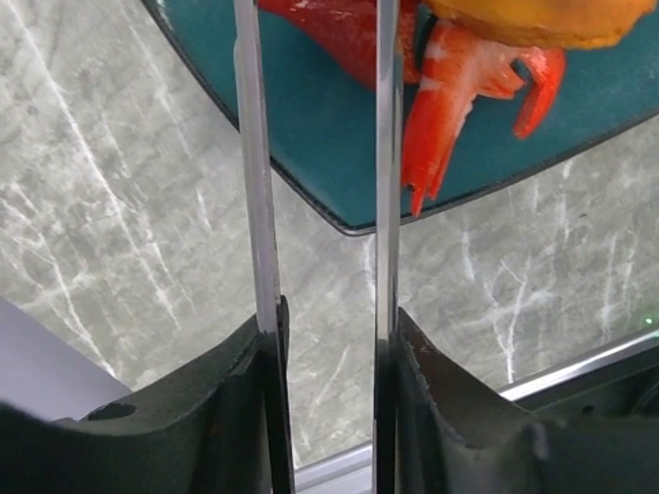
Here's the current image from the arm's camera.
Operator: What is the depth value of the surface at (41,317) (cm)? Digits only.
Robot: 26.3
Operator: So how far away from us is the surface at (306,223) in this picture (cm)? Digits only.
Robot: 22.7
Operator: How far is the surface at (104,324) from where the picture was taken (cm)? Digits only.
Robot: 26.4
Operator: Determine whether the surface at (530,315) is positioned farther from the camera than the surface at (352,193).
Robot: Yes.
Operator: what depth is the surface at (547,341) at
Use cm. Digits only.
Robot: 26.5
